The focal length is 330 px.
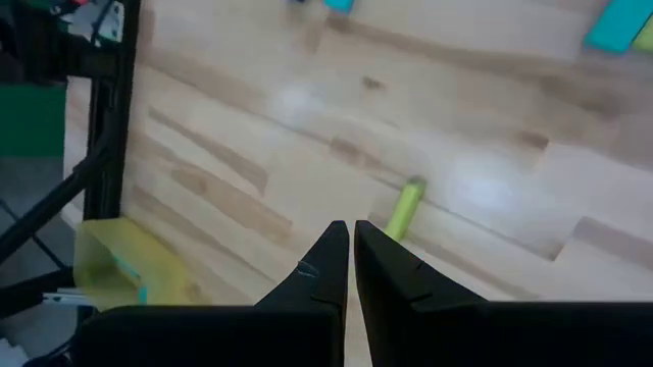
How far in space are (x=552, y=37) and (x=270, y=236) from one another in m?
0.334

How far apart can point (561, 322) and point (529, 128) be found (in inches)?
10.44

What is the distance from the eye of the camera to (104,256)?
0.573 meters

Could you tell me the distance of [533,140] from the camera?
257 mm

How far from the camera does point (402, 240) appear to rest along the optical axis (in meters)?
0.323

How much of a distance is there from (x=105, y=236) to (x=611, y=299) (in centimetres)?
60.7

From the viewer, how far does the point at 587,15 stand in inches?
9.04

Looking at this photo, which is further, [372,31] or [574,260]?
[372,31]

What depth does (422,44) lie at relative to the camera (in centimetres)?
28.6

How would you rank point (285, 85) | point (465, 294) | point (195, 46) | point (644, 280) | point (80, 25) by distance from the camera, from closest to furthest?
point (465, 294), point (644, 280), point (285, 85), point (195, 46), point (80, 25)

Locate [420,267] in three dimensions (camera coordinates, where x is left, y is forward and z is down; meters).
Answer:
(-0.021, 0.073, 0.019)

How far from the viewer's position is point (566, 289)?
0.857ft

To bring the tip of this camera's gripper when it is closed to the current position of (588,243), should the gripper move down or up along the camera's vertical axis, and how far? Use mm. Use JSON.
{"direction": "down", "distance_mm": 29}

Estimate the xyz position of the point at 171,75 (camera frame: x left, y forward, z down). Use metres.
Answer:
(0.209, 0.451, -0.143)

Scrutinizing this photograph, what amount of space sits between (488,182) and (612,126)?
0.090 meters

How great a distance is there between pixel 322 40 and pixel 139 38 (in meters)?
0.307

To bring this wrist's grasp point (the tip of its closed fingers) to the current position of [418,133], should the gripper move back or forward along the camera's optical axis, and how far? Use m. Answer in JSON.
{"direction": "forward", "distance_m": 0.191}

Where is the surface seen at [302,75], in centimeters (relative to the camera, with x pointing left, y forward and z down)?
(2.3, 35.0, -11.0)

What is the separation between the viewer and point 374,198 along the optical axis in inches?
13.02

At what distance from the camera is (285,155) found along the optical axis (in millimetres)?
377

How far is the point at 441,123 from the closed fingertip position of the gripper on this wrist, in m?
0.213

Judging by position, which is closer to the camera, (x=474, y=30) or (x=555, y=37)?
(x=555, y=37)

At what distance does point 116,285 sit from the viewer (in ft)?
1.883

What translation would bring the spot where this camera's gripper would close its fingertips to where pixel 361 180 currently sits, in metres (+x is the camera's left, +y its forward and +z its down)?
(-0.027, 0.226, -0.018)

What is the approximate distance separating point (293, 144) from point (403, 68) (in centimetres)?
14.1

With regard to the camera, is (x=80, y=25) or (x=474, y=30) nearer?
(x=474, y=30)

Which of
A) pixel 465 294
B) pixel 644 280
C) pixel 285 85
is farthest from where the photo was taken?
pixel 285 85
